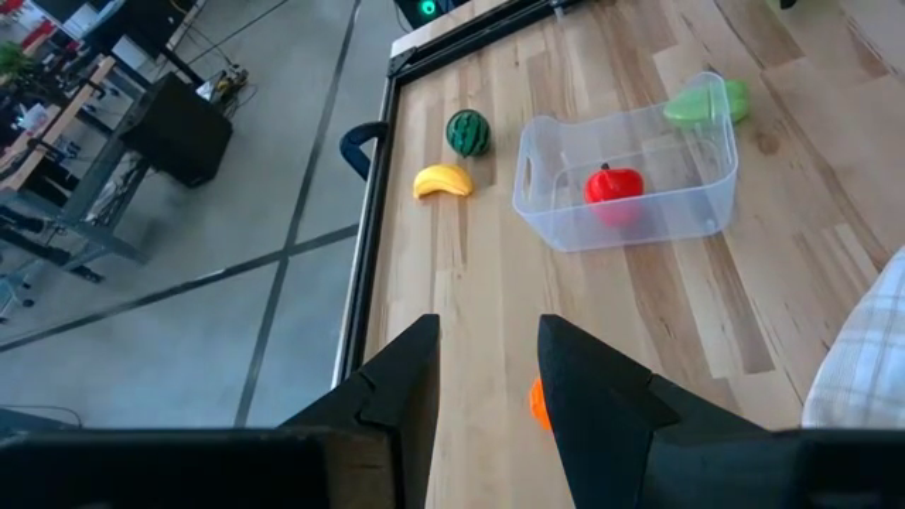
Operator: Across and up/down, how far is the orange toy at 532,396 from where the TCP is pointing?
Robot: Right 2.3 inches; down 8.2 inches.
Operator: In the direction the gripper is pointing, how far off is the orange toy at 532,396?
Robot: 10.0 inches.
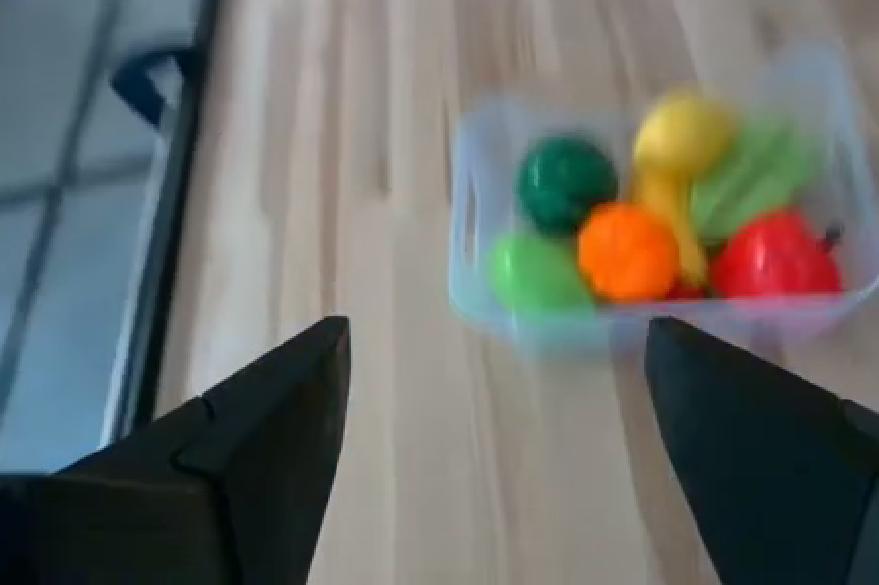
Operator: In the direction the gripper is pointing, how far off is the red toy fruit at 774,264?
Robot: 7.3 inches.
